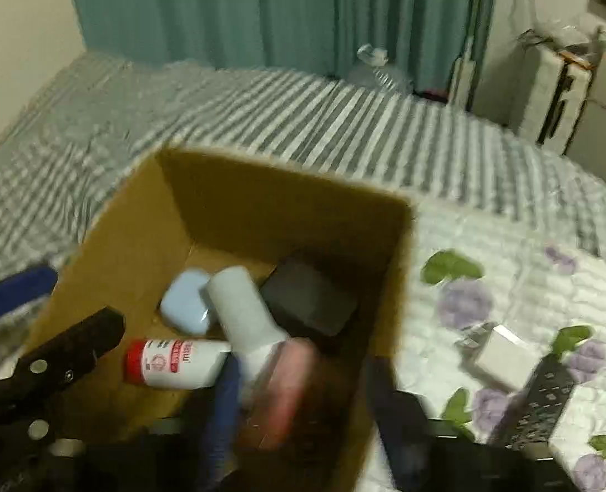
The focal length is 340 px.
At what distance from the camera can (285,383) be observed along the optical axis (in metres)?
0.19

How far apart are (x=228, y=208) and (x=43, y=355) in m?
0.18

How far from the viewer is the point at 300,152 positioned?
35.5 centimetres

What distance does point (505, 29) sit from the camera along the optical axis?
134.8cm

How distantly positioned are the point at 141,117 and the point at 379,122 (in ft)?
1.04

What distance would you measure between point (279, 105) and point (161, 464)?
0.42 meters

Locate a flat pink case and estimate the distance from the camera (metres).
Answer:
[286, 389], 0.192 metres

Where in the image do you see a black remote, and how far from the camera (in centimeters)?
[540,398], 20.6 centimeters

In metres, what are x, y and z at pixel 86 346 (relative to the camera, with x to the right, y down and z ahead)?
(-0.083, 0.037, 0.108)

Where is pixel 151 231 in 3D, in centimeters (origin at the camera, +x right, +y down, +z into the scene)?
(-11.7, -1.3, 24.6)

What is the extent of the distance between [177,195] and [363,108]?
26.5 centimetres

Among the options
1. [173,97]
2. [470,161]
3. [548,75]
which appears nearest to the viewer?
[470,161]

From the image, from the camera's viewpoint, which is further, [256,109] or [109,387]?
[256,109]

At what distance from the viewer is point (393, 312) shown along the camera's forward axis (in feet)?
0.53

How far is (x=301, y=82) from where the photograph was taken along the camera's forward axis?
1.516ft

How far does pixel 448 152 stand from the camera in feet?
1.09

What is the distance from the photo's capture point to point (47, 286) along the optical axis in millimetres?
149

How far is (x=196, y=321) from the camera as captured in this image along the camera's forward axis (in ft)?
0.80

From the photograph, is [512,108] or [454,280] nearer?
[454,280]
